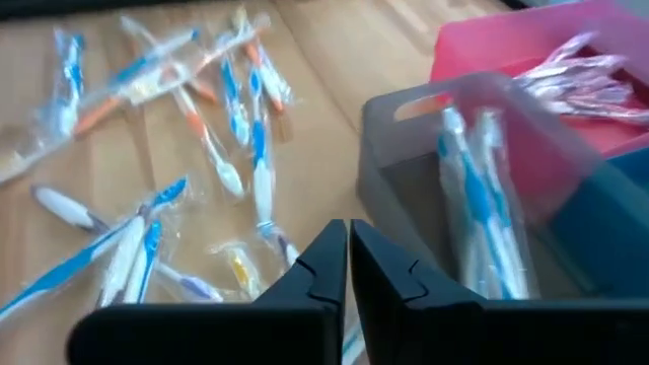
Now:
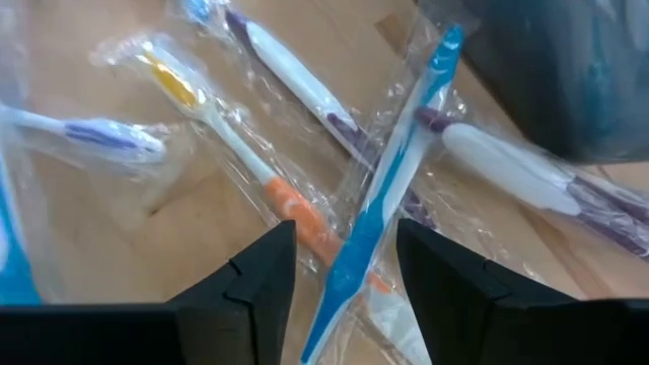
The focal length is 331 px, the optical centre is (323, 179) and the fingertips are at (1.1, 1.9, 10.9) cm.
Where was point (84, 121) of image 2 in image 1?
[191, 277]
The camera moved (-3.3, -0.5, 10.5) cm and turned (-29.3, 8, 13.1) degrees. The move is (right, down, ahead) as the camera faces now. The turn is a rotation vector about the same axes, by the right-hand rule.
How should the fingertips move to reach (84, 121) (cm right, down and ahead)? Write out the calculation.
Match in image 1: (191, 277)
Lens distortion: small
Corrected for the turn = (191, 277) rotated by (29.3, -8, -13.1) degrees = (148, 140)
Shift in x = 148 - 84 = 64 px
Pixels from centre = 148 - 323 = -175 px
Depth = (focal length * move right - pixels from centre * move ahead) / shift = (331 * (-3.3) - (-175) * 10.5) / 64 = (-1092.3 - (-1837.5)) / 64 = 745.2 / 64 = 11.6 cm
Right of the camera = (x - centre x) * depth / focal length = (84 - 323) * 11.6 / 331 = -8.4 cm
Down from the camera = (y - centre y) * depth / focal length = (121 - 179) * 11.6 / 331 = -2.0 cm
From the fingertips = (right, down, depth) - fingertips = (-8.4, -2.0, 11.6) - (1.1, 1.9, 10.9) = (-9.5, -3.9, 0.7) cm
Would the fingertips close on that exact spot? no
